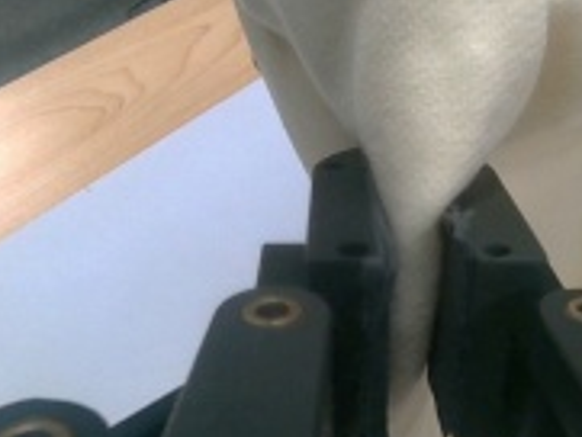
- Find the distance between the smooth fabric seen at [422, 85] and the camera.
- About 3.6 inches.
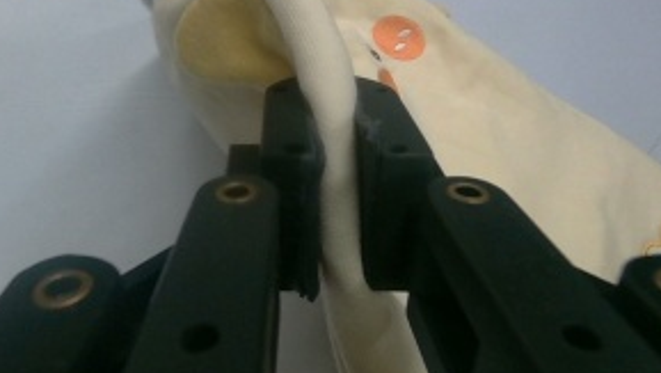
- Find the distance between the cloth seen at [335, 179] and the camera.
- About 4.0 inches.
